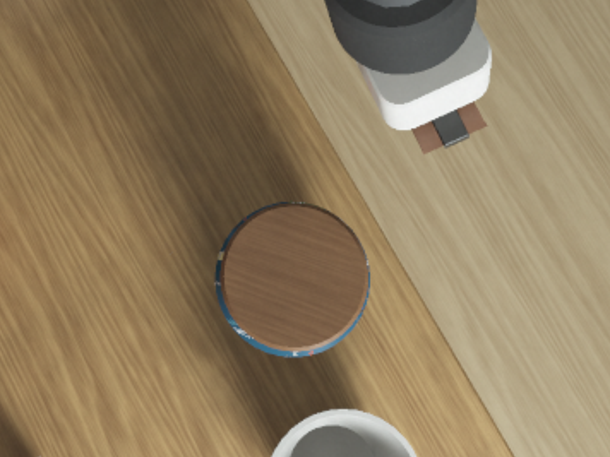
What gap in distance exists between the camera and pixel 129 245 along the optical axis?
583 mm

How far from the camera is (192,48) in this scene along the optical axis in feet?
1.97

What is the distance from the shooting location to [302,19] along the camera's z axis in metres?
1.51

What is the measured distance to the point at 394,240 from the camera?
1.48 metres

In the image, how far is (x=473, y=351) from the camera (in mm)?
1465

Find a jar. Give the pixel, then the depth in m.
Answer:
(292, 279), 0.451 m
